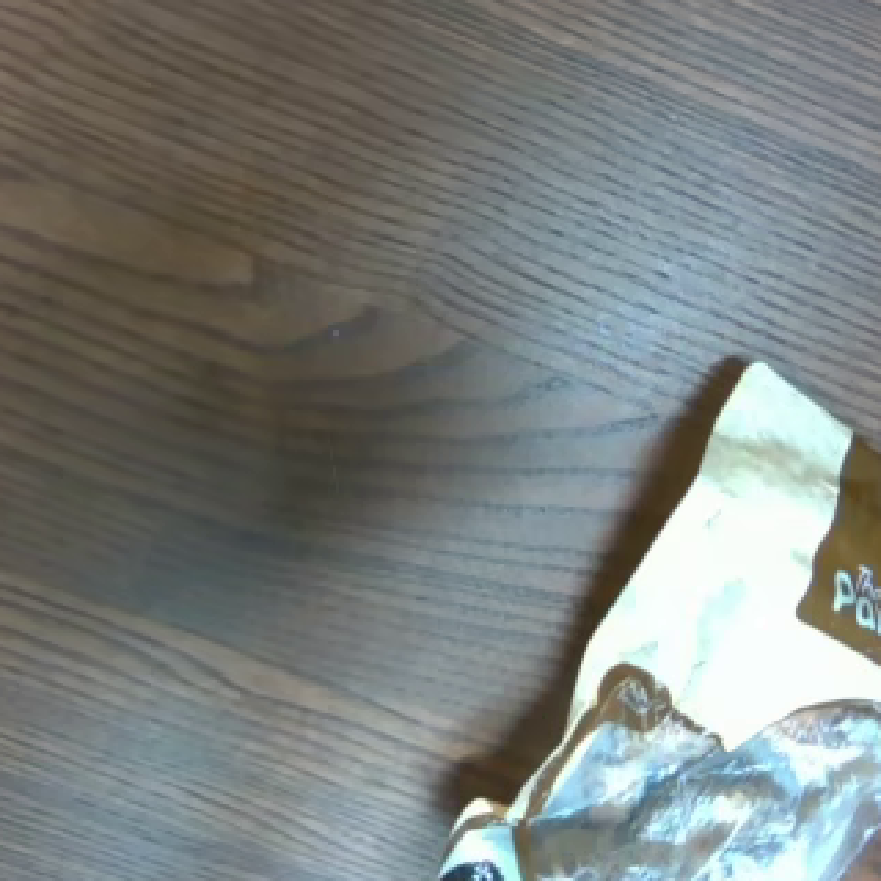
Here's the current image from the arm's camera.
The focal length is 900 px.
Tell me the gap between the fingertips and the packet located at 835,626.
211 mm
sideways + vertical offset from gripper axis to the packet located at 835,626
124 mm to the right, then 87 mm down
